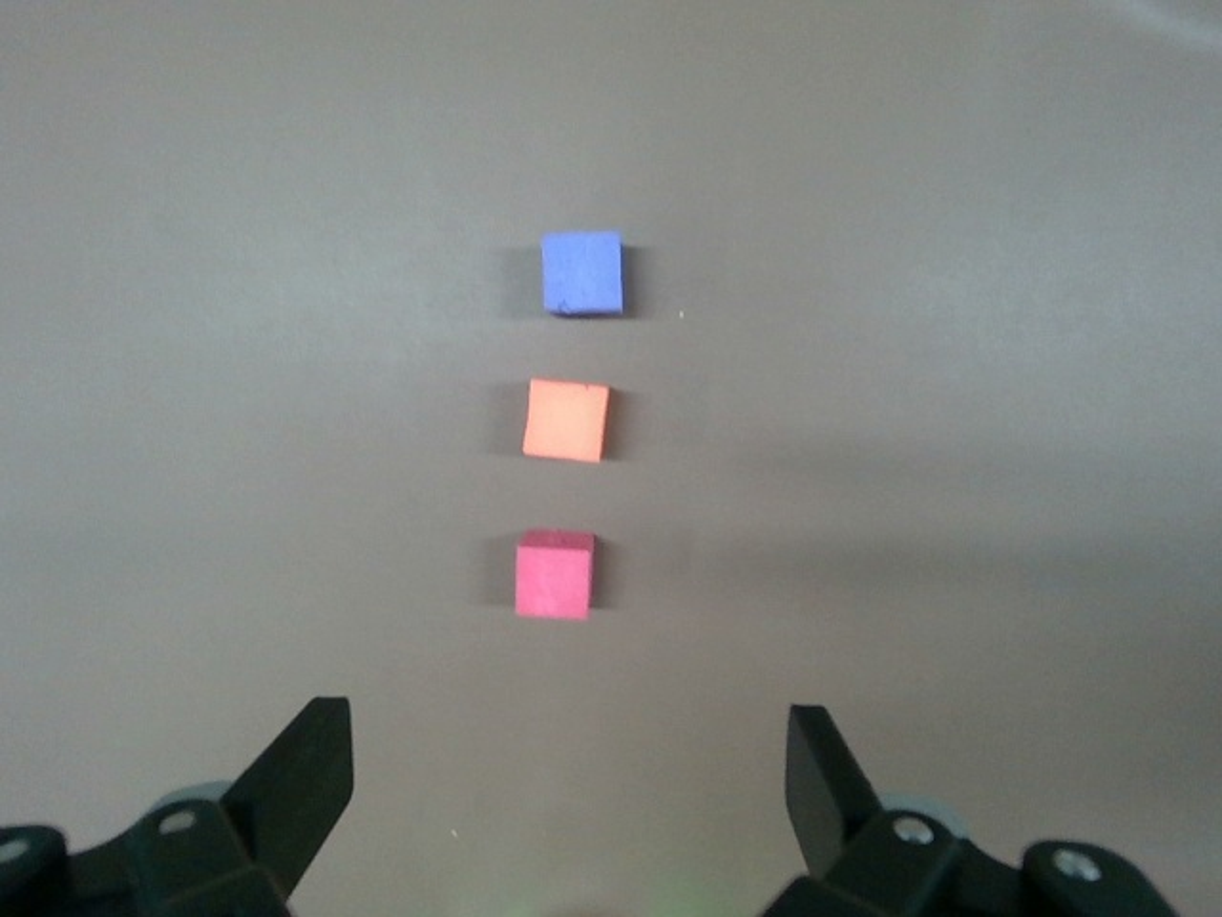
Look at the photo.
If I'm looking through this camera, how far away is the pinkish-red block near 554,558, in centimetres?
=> 60.9 cm
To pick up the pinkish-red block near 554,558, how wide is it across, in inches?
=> 2.4 in
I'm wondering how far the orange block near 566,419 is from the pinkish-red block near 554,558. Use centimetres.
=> 11.5 cm
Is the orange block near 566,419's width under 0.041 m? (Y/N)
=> N
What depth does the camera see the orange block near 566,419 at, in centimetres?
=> 59.6 cm
